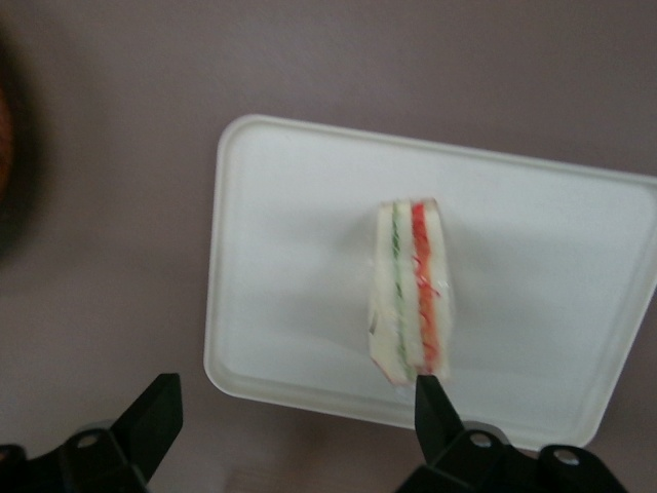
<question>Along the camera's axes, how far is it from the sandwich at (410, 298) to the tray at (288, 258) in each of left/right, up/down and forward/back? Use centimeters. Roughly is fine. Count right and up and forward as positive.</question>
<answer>[-9, 3, 7]</answer>
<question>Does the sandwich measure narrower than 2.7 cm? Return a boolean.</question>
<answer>False</answer>
